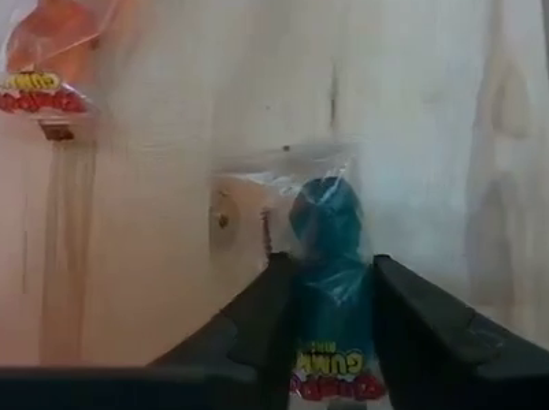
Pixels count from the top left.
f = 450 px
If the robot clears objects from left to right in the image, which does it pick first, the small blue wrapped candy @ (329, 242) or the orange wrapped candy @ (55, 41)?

the orange wrapped candy

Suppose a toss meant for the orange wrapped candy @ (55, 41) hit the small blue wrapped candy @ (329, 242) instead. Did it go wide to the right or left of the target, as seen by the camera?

right

